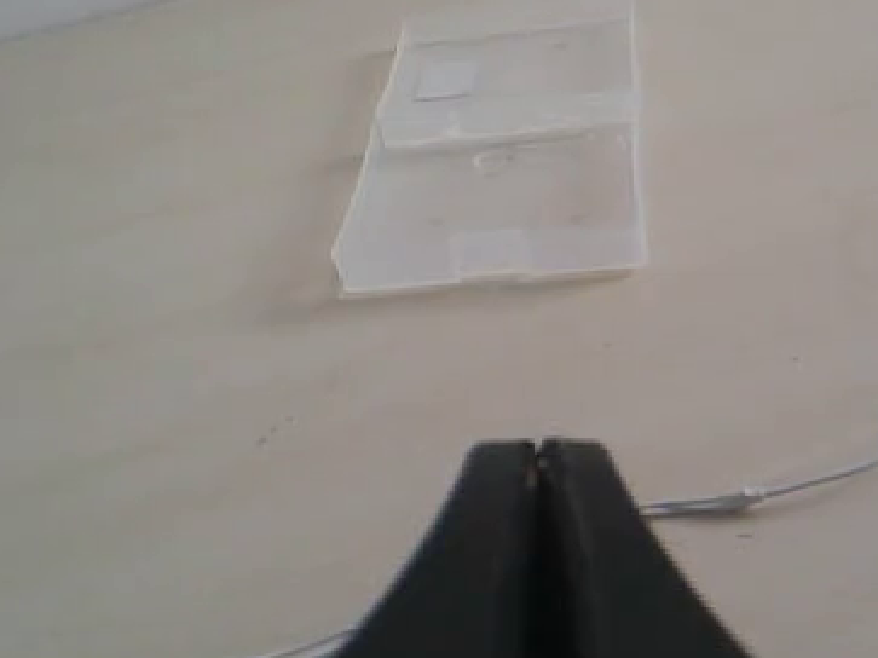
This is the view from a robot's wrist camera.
(1) Ignoring left-right and up-down, how far ahead of the fingers along the gripper's pointing direction is the case?
a. 0.36 m b. 0.17 m c. 1.61 m d. 0.77 m
Solution: a.
(2) sideways move needed to align with the case? Roughly is fine.
Solution: 0.02 m to the left
